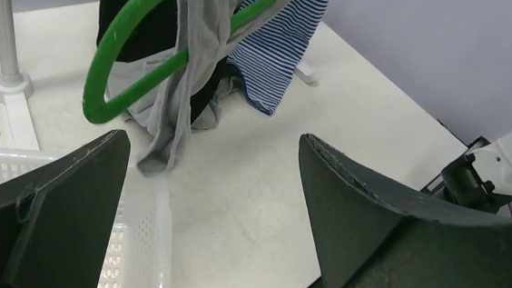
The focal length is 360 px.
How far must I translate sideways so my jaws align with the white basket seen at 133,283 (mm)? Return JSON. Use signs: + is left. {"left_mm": 101}
